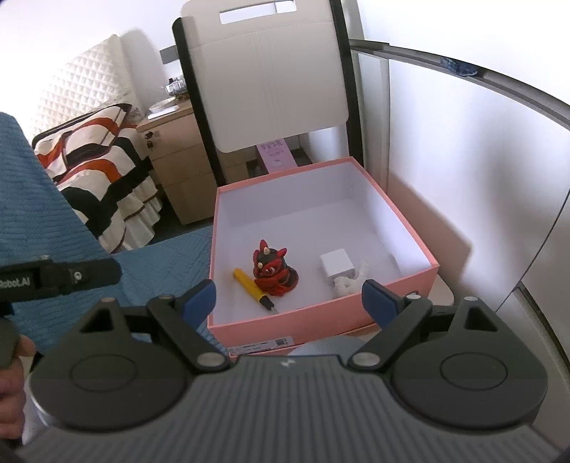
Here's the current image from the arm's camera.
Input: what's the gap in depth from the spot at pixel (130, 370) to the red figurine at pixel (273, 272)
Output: 0.362 metres.
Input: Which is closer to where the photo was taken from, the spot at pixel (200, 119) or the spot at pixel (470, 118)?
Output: The spot at pixel (470, 118).
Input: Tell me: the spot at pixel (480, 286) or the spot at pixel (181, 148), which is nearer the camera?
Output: The spot at pixel (480, 286).
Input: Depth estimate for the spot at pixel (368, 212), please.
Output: 0.530 metres.
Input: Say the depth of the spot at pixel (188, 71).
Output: 0.414 metres.
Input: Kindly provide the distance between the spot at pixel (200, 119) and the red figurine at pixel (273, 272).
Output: 0.326 metres.
